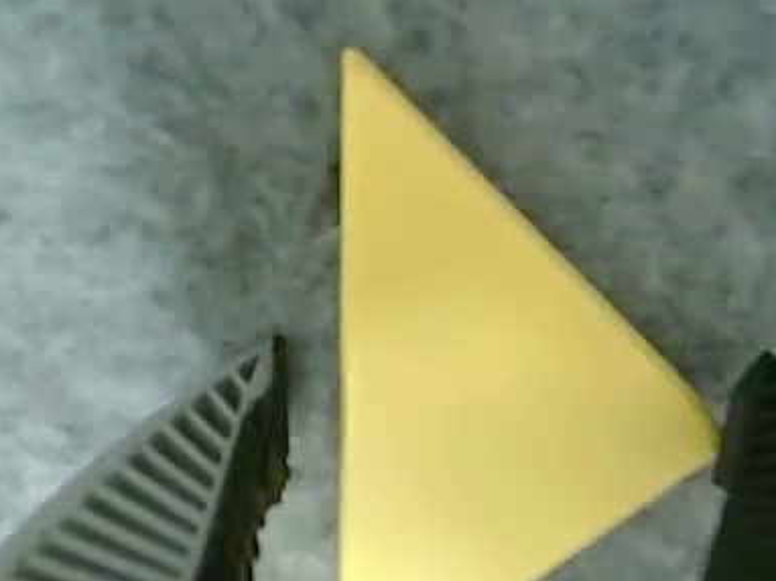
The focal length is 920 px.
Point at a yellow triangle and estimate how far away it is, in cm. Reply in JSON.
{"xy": [514, 423], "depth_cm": 11.9}
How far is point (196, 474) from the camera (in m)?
0.10
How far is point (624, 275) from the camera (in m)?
0.12
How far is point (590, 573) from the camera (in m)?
0.14
